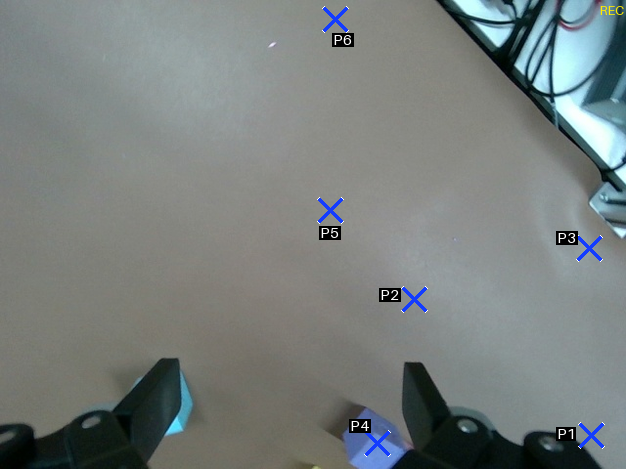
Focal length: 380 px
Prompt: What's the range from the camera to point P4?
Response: 52.5 centimetres.

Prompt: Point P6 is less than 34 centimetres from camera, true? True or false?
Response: False.

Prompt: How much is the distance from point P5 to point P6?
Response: 24.5 centimetres.

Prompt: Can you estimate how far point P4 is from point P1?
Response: 38.9 centimetres.

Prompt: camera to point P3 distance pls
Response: 56.7 centimetres.

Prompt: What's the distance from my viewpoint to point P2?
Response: 55.6 centimetres.

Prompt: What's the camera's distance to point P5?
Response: 52.2 centimetres.

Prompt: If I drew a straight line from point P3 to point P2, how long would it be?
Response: 27.9 centimetres.

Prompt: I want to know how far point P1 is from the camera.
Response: 62.6 centimetres.

